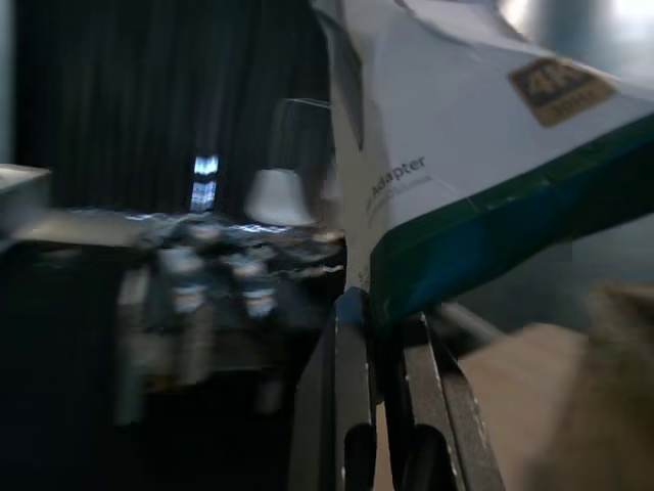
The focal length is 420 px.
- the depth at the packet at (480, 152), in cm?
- 8.3 cm
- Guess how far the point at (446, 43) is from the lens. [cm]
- 10.7 cm
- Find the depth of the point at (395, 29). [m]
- 0.118 m
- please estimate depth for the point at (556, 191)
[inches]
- 2.8 in
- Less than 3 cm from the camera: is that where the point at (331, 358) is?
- no
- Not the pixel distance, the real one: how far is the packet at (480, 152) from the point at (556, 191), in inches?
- 0.7 in
